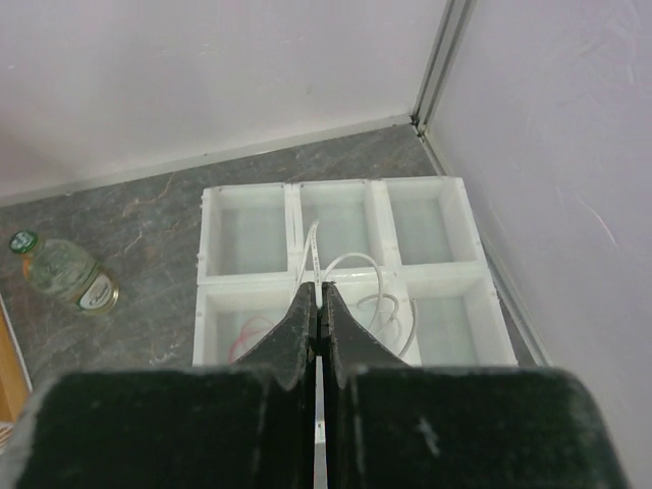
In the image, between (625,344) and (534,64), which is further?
(534,64)

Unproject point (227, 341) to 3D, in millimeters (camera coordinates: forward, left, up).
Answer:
(521, 127, -127)

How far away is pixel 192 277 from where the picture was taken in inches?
22.23

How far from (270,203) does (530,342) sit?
42.2 cm

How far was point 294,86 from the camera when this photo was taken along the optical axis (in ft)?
2.036

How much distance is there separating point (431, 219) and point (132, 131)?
1.568 ft

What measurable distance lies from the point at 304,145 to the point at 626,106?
45.0 cm

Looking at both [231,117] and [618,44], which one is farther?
[231,117]

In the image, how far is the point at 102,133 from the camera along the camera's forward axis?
1.937 ft

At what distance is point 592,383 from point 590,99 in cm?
34.2

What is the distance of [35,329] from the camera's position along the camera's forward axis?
52.2 centimetres

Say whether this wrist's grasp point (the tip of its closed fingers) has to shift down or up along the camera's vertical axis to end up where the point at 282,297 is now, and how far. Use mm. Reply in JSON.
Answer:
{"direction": "down", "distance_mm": 48}

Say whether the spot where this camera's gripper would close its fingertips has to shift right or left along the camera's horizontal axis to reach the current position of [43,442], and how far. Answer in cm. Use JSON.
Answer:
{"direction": "left", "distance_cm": 2.0}

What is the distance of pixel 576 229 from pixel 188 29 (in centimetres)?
53.4

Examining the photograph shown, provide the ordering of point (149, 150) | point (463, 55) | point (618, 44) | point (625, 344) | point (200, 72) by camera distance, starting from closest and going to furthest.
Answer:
point (618, 44)
point (625, 344)
point (200, 72)
point (463, 55)
point (149, 150)

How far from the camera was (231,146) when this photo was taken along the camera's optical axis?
68.5cm

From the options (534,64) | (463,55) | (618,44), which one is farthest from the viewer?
(463,55)

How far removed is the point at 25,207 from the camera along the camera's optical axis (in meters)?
0.610

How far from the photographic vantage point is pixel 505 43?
507 mm

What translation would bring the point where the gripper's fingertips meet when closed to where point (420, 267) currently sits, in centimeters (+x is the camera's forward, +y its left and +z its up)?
(34.9, -12.2, -1.0)

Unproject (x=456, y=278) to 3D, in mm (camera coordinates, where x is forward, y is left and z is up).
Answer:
(500, -167, -42)

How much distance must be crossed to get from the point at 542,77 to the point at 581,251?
210 millimetres

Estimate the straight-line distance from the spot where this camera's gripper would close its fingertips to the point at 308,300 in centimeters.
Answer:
2.4

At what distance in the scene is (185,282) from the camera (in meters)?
0.561

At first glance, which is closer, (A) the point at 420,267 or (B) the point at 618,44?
(B) the point at 618,44

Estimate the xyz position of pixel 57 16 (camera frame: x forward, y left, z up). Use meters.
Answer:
(0.442, 0.299, 0.256)

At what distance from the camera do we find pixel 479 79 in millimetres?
577
